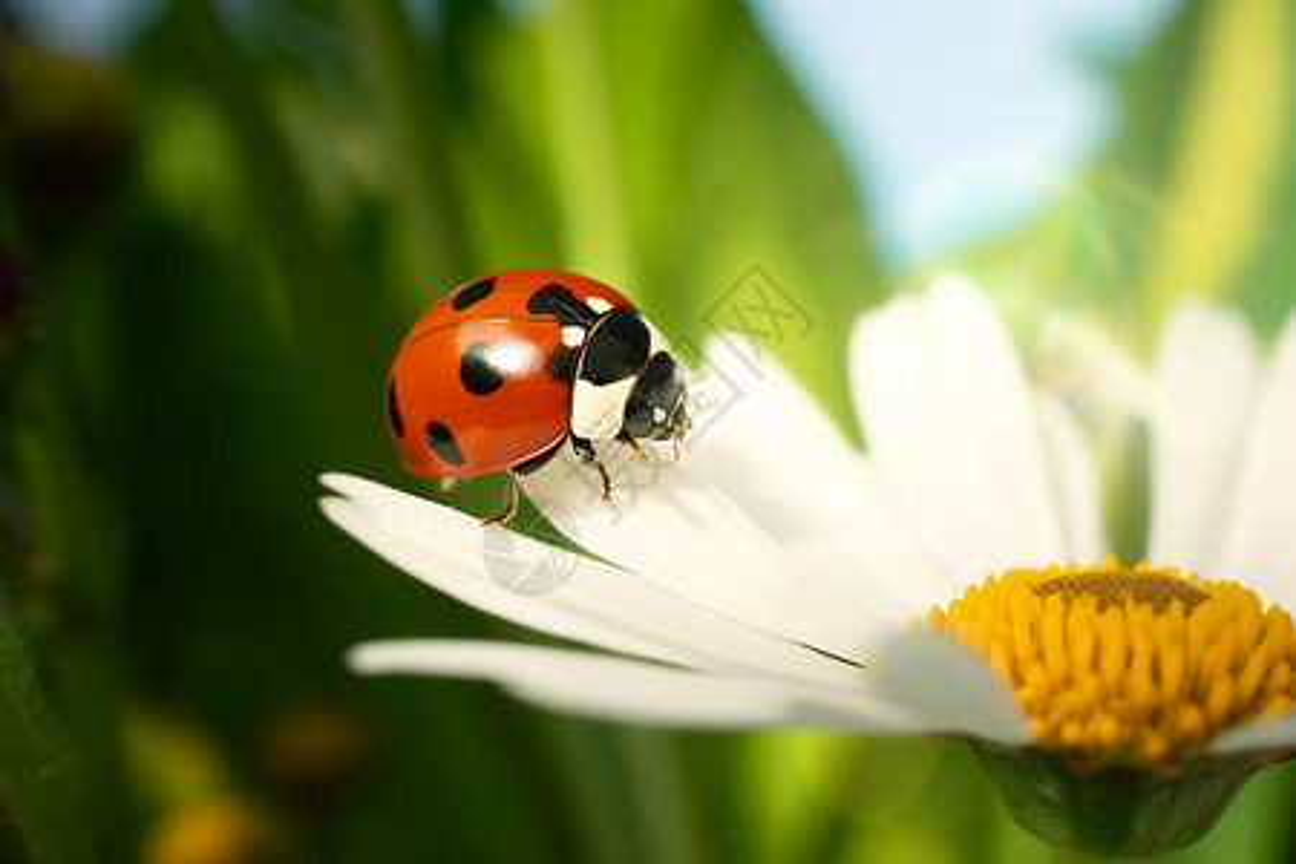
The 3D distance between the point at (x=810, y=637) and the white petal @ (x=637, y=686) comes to 16 millimetres.
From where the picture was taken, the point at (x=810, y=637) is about 70 millimetres away.
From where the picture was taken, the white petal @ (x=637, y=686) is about 54 millimetres away.
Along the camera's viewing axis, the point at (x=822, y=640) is 70 millimetres out.
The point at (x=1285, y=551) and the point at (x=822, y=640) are 16 millimetres apart.
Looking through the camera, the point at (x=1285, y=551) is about 77 millimetres away.
